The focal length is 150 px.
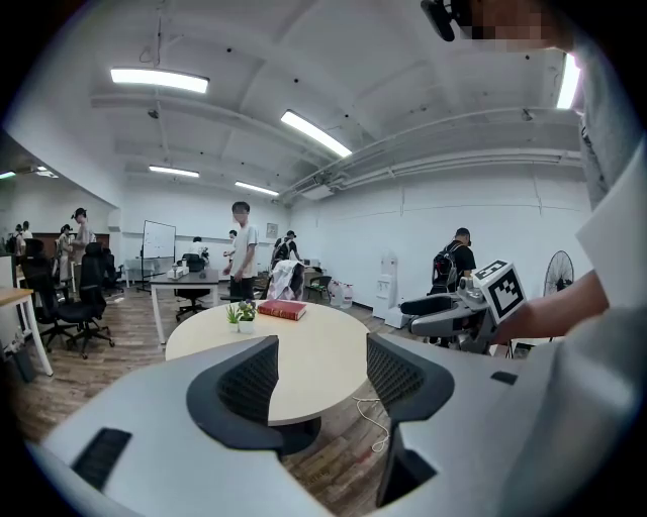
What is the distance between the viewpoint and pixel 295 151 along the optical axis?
9.492 feet

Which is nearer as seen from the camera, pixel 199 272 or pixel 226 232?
pixel 199 272

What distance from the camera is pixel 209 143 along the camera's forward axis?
2558 millimetres

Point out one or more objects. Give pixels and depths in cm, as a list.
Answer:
- table [314,353]: 55.8 cm

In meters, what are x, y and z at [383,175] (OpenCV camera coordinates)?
(1.164, -1.651, 2.640)

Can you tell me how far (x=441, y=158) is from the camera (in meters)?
1.75

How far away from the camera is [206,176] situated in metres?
3.63

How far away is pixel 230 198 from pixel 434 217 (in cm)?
574.4

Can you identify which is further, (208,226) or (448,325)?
(208,226)

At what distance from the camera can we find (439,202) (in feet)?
7.43

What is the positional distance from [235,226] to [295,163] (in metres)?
2.92

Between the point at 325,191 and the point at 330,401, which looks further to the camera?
the point at 325,191

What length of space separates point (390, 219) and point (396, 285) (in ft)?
4.39

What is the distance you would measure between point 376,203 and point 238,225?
4435mm

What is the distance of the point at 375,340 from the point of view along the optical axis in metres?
0.09

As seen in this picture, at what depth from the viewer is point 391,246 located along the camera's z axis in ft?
9.43

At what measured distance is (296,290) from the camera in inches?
57.86

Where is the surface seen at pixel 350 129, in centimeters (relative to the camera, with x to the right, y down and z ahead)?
(49.1, -241.6, 230.4)
